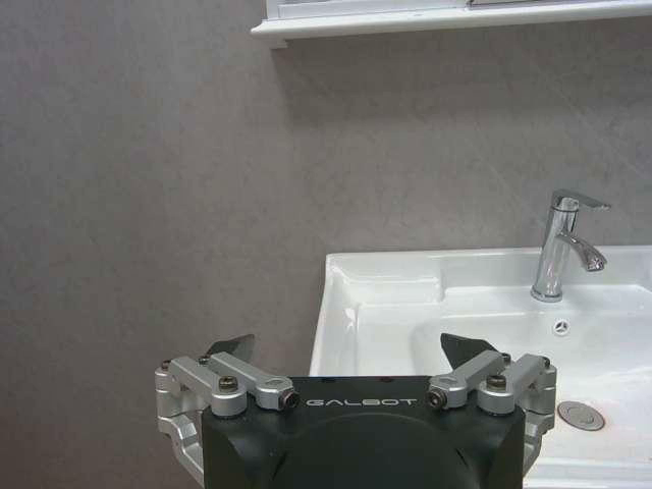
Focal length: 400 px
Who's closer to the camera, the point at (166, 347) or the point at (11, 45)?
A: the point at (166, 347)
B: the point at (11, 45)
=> B
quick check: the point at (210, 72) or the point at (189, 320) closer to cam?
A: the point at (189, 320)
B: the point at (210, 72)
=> B
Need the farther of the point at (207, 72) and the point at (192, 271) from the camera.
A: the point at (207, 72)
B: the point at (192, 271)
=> B
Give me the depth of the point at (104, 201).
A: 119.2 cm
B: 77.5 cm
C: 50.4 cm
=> B
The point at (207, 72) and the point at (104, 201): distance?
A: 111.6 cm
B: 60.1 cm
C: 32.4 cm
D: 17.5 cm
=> C
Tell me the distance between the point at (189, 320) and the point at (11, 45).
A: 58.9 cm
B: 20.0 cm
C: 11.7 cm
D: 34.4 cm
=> A
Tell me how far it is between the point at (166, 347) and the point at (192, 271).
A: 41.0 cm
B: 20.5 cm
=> B
